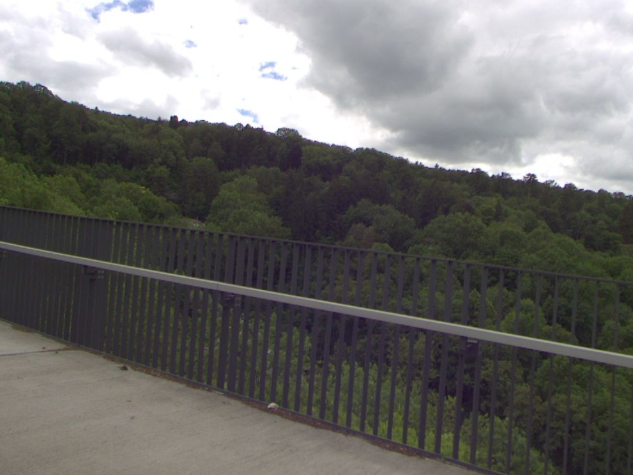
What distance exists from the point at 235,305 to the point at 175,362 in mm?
18398

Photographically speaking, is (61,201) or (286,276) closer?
(286,276)

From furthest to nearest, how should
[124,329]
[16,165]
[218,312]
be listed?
[16,165]
[124,329]
[218,312]

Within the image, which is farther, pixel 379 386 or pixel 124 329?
pixel 379 386

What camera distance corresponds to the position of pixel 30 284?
283 inches

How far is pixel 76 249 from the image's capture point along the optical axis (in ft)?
22.2

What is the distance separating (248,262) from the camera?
5.27 metres

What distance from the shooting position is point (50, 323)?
6856mm

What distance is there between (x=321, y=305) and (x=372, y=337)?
434 millimetres

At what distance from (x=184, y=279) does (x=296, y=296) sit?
1126 mm

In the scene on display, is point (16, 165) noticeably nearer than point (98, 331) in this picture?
No

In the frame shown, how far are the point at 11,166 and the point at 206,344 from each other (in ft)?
228

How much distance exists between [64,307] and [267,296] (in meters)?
2.95

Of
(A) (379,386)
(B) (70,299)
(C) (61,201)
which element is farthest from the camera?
(C) (61,201)

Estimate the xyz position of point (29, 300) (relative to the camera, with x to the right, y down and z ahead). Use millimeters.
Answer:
(-3231, 679, 7181)

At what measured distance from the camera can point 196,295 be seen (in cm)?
556

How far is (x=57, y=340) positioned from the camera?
6.75 meters

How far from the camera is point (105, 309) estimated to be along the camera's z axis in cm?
638

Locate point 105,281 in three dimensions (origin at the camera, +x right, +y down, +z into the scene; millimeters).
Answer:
(-2135, 433, 6431)

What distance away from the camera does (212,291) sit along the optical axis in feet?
17.1

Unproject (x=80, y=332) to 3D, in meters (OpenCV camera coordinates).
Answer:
(-2.44, 0.95, 6.58)

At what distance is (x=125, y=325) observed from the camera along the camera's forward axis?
20.0 feet

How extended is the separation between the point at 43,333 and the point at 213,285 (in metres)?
2.80
